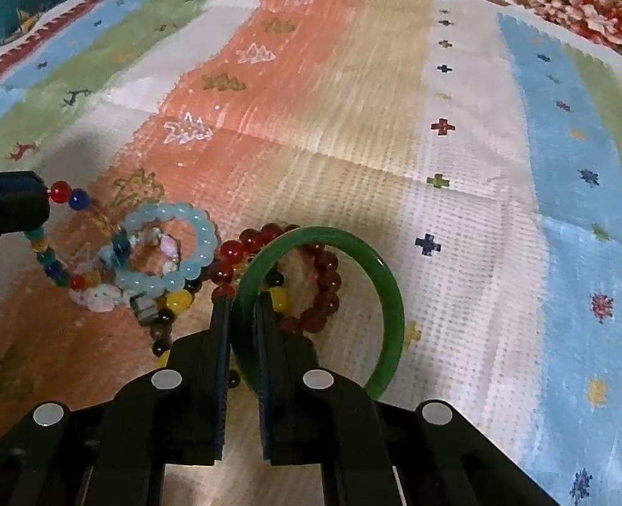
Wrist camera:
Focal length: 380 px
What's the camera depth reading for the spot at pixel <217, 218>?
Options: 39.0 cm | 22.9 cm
22.9 cm
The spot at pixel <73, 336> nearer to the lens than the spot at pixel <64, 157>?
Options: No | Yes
Yes
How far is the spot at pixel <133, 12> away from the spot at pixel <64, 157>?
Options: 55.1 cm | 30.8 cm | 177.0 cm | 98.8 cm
30.8 cm
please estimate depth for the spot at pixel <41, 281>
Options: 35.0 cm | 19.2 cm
19.2 cm
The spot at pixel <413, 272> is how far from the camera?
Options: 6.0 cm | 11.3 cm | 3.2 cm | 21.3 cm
21.3 cm
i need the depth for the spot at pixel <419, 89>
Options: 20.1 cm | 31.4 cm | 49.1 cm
31.4 cm
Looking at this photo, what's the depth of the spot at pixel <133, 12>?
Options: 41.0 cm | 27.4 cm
41.0 cm
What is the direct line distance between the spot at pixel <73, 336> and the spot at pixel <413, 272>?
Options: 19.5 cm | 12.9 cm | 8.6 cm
19.5 cm
